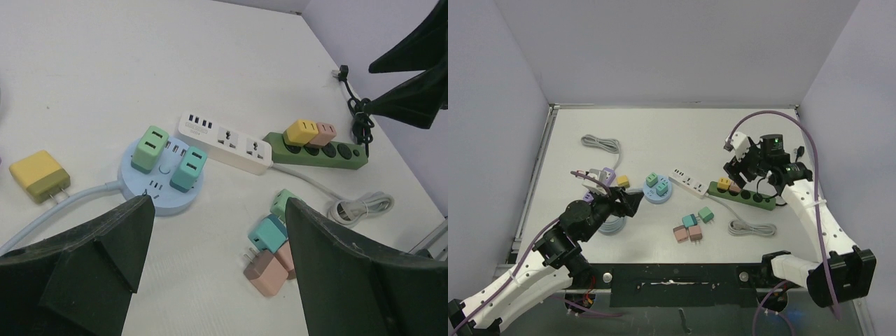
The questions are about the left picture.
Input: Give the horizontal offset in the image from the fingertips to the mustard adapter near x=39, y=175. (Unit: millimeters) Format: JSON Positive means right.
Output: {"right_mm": -194}
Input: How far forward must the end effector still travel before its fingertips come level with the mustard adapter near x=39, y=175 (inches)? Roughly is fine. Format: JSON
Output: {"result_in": 4}
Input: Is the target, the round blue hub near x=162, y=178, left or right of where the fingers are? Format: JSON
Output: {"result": "left"}
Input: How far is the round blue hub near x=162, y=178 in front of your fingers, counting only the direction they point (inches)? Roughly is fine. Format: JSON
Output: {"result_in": 5}
